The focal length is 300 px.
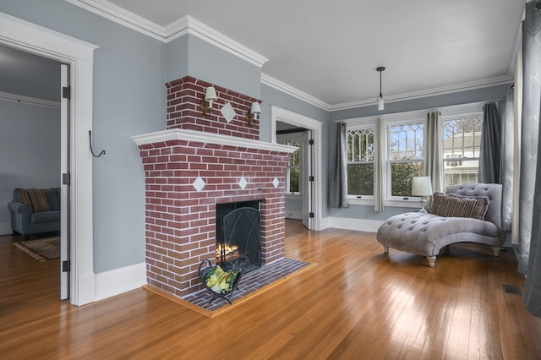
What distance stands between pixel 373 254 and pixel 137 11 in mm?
3850

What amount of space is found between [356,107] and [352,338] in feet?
15.6

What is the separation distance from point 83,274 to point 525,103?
3.60 metres

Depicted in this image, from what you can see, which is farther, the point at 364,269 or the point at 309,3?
the point at 364,269

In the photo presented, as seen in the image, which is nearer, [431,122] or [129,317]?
[129,317]

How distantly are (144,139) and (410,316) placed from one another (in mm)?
2612

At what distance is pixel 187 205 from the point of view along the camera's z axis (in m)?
2.59

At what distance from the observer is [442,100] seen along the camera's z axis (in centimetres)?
497

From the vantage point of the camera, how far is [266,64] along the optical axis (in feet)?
13.0

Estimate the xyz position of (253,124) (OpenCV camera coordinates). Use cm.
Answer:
(-21, -67, 360)

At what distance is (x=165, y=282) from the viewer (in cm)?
270

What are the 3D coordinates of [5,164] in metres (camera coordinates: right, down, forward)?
(-4.75, -0.28, 5.31)

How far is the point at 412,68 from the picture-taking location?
13.2 ft

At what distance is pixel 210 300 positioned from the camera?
246 cm

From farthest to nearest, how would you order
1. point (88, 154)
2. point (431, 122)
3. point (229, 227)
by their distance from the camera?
point (431, 122)
point (229, 227)
point (88, 154)

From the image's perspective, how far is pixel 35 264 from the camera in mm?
3533

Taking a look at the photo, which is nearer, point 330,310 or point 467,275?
point 330,310

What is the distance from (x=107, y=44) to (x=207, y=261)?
2.14 metres

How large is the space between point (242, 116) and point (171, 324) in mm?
2247

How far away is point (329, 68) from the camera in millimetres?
4086

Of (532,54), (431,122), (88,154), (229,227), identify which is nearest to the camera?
(532,54)

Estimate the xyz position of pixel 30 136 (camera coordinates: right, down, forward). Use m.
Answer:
(-4.50, -0.81, 5.55)

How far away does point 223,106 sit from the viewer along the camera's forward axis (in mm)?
3201
